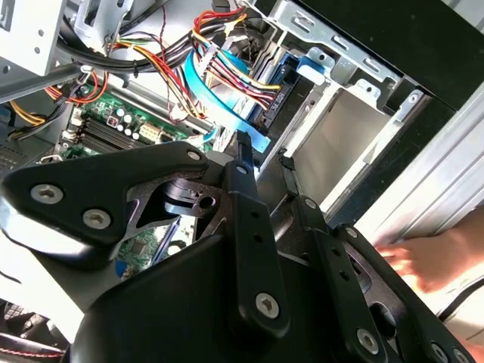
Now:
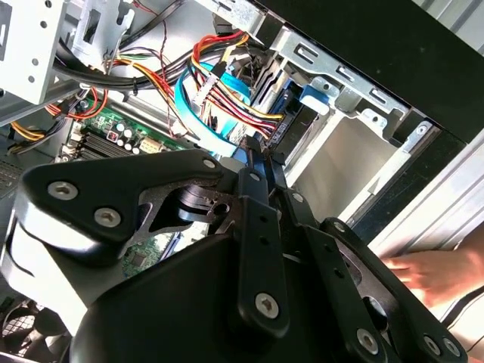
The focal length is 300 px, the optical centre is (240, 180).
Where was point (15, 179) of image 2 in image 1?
[16, 164]
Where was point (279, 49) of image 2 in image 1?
[277, 18]
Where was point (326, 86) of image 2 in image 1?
[322, 57]
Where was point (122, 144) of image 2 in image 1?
[122, 129]
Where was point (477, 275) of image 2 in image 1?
[471, 258]
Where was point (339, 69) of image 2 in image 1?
[334, 38]
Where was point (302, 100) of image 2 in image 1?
[299, 70]
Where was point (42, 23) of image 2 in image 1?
out of view
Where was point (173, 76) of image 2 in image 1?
[173, 58]
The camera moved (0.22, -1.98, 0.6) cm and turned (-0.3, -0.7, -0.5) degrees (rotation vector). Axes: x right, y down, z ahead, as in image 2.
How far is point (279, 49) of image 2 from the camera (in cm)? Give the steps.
In image 1: (277, 18)
Lens distortion: small
Without the rotation = (277, 18) rotated by (0.3, 0.7, 0.5) degrees = (282, 16)
Disparity in y = 16 − 49 = -33 px
Pixels from centre = 16 − 180 = -164 px
Depth = (focal length × move down − pixels from centre × move ahead) ÷ disparity = (300 × (-1.98) − (-164) × 0.6) ÷ (-33) = (-594 − (-98.4)) ÷ (-33) = -495.6 ÷ (-33) = 15.0 cm
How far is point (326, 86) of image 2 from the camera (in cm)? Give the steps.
In image 1: (322, 57)
Lens distortion: small
Without the rotation = (322, 57) rotated by (0.3, 0.7, 0.5) degrees = (327, 55)
Disparity in y = 55 − 86 = -31 px
Pixels from centre = 55 − 180 = -125 px
Depth = (focal length × move down − pixels from centre × move ahead) ÷ disparity = (300 × (-1.98) − (-125) × 0.6) ÷ (-31) = (-594 − (-75)) ÷ (-31) = -519 ÷ (-31) = 16.7 cm
